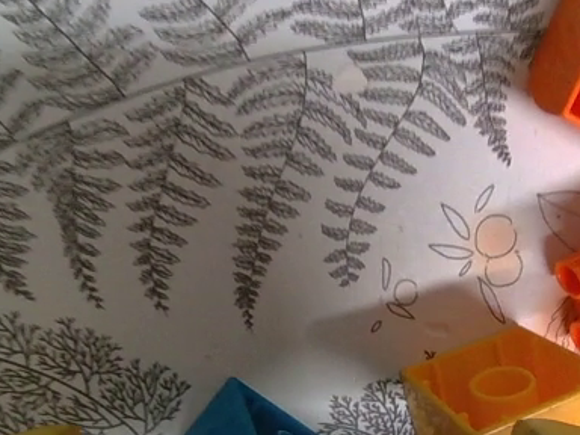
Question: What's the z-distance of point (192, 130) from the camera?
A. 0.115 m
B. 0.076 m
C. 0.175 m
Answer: A

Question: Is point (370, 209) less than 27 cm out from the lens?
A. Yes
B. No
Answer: A

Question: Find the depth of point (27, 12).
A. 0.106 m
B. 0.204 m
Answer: A

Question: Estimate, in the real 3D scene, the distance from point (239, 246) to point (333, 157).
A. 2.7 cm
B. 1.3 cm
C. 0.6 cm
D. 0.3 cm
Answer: A

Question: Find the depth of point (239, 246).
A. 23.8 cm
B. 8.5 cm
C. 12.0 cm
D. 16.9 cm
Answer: C

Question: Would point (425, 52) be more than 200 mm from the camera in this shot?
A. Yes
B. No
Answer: B

